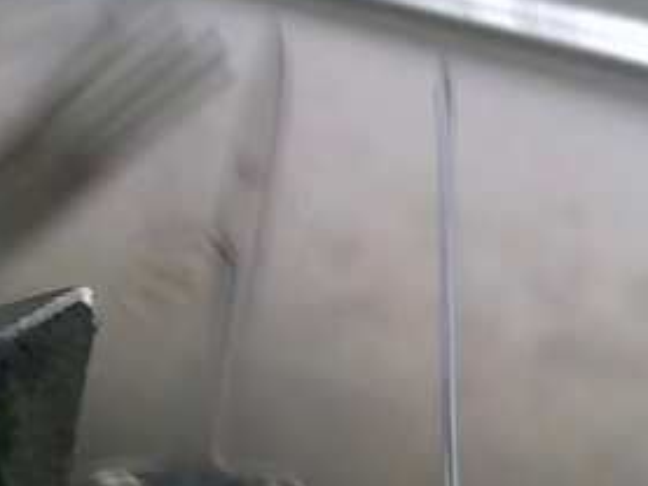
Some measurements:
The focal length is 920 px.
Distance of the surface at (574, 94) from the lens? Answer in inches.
7.8 in

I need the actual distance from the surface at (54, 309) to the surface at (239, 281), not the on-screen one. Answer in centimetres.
8.9 cm

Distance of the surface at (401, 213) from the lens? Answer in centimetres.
18.3 cm

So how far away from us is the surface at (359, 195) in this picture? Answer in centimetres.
18.8 cm

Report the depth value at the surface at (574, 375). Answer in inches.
6.1 in

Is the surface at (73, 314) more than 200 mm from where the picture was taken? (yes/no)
no

